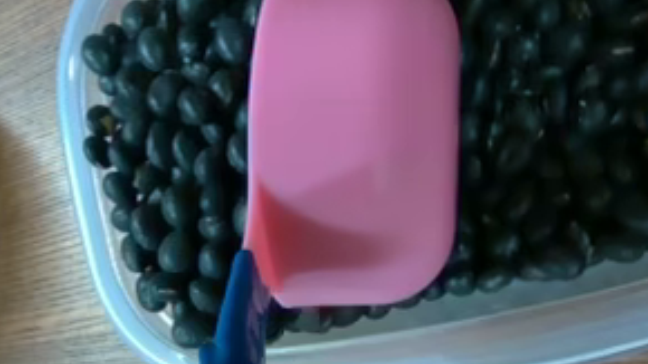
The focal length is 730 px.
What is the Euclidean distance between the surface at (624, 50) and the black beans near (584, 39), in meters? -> About 0.009 meters.
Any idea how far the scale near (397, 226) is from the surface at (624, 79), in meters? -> I can't find the scale in this picture.
